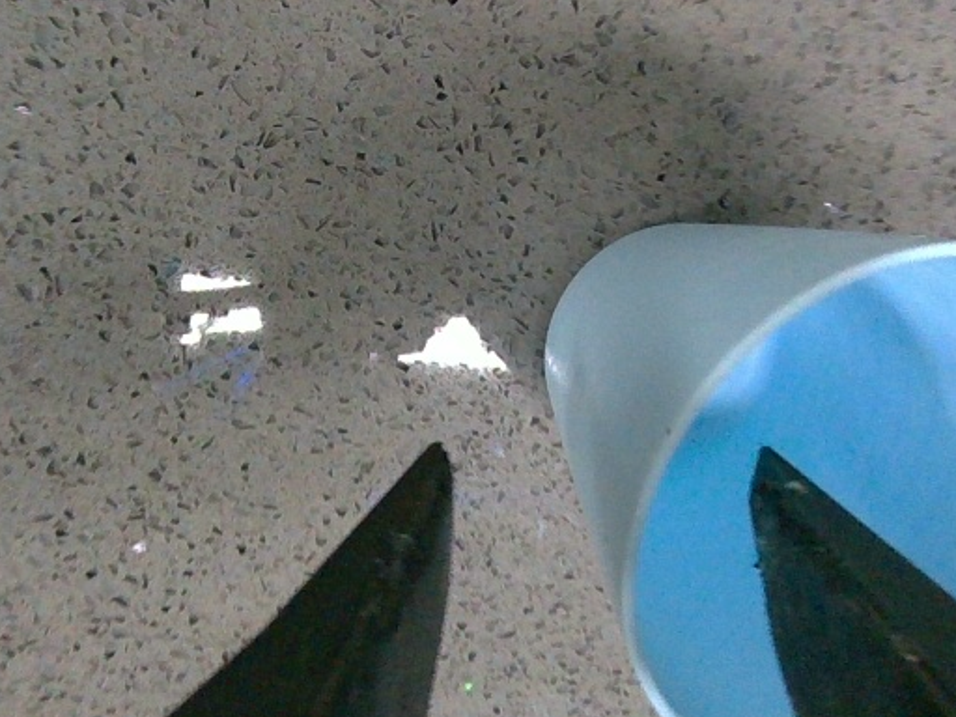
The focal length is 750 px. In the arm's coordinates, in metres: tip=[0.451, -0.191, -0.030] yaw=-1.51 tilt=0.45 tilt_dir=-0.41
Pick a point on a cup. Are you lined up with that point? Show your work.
Cup: pixel (938, 381)
Where the gripper would land: (588, 494)
Gap right in the image ~ 0.070 m
Gap up in the image ~ 0.011 m
Image right, in the arm's axes = (cos(yaw), sin(yaw)) = (cos(-1.51), sin(-1.51)) = (0.061, -0.998)
Image up, in the arm's axes = (-sin(yaw), cos(yaw)) = (0.998, 0.061)
Move = gap right * image right + gap up * image up = 0.070 * (0.061, -0.998) + 0.011 * (0.998, 0.061) = (0.015, -0.069) m
New position = tip + move = (0.451, -0.191) + (0.015, -0.069) = (0.466, -0.260) m
Length of the move = sqrt(0.015**2 + (-0.069)**2) = 0.071 m
Lined up (within 0.02 m)? 0.071 >= 0.02, so no
